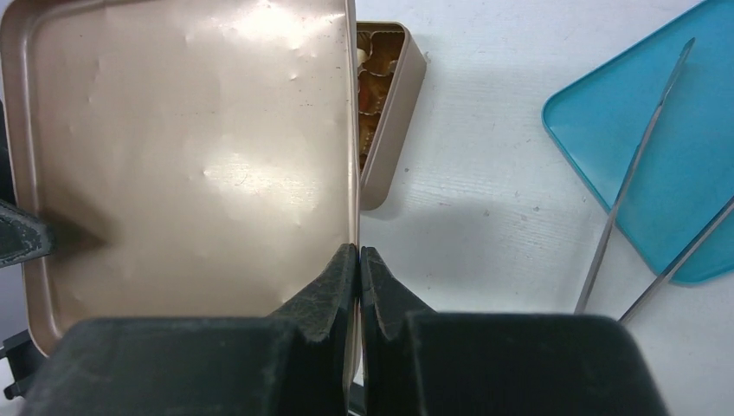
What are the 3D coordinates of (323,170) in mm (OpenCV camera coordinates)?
(-18, -16, 162)

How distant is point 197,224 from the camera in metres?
0.178

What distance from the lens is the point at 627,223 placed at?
0.298 metres

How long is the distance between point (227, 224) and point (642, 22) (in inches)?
15.00

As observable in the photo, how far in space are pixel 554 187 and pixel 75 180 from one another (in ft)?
1.131

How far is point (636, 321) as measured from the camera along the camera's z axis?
0.935 ft

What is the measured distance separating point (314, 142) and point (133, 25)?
10.9cm

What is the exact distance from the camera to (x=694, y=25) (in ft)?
1.002

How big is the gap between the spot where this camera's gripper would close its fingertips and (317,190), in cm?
3.4

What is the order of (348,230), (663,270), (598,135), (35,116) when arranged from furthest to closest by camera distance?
(598,135), (663,270), (35,116), (348,230)

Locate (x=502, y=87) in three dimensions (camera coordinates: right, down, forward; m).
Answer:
(0.136, -0.117, 0.367)

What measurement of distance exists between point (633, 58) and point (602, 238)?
15.9 centimetres

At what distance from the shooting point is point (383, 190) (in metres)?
0.388

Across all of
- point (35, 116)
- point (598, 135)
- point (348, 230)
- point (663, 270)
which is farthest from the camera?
point (598, 135)

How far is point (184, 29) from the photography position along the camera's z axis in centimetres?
17.6

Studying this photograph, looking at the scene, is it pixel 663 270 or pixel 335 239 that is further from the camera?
pixel 663 270

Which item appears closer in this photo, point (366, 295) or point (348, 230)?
point (366, 295)

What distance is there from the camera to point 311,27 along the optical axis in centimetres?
16.2

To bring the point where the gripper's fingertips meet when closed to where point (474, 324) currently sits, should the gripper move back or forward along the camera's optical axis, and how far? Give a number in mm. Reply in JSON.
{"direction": "back", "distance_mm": 116}

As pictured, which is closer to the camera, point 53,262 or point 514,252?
point 53,262

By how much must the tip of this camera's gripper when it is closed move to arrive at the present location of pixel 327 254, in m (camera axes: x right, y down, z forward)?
(-0.013, 0.002, 0.013)

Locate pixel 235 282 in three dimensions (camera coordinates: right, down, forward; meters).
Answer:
(-0.060, 0.035, 0.175)

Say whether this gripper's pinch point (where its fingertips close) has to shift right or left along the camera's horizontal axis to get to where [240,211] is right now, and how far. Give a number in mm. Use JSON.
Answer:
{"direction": "left", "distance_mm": 54}

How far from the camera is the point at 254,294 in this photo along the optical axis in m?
0.174

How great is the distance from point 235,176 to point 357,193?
0.197 feet

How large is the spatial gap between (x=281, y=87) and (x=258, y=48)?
0.072 ft

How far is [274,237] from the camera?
0.558ft
